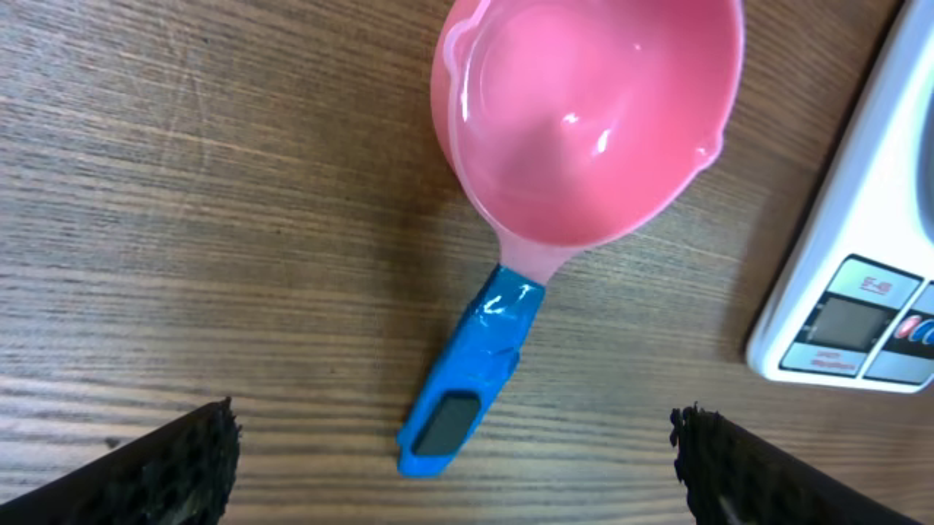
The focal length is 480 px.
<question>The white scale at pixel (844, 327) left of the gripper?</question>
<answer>no</answer>
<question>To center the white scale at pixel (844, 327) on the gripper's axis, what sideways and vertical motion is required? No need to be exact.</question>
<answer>0.17 m right; 0.04 m down</answer>
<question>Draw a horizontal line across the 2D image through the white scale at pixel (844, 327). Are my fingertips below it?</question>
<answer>yes</answer>
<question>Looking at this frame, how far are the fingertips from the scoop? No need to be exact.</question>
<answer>0.10 m</answer>
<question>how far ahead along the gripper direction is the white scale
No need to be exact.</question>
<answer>0.10 m</answer>
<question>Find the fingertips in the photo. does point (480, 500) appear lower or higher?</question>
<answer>lower</answer>
